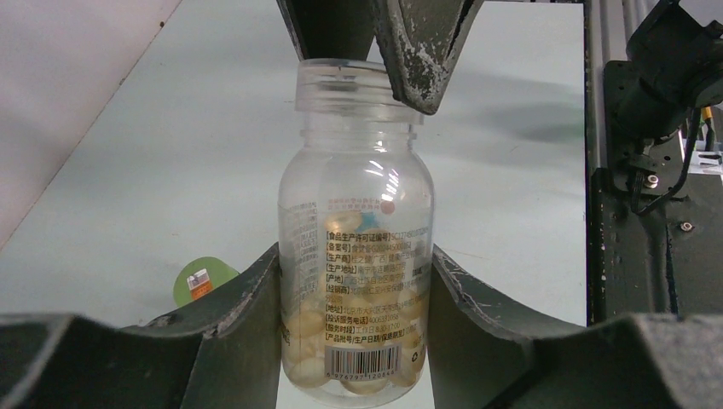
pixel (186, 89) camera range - 58.0cm
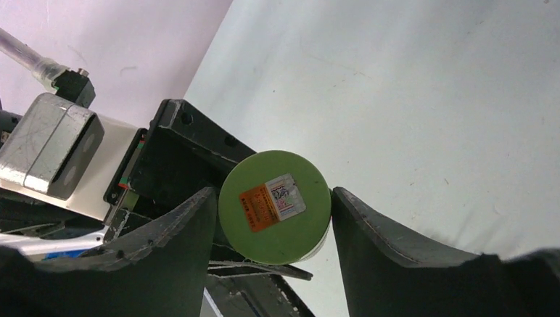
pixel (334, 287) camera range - 41.4cm
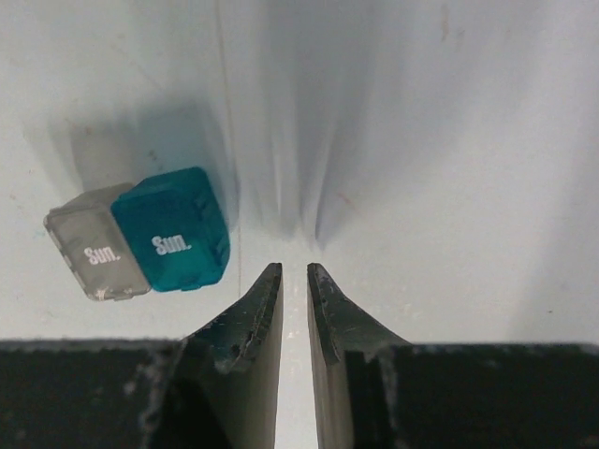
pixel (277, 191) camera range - 14.8cm
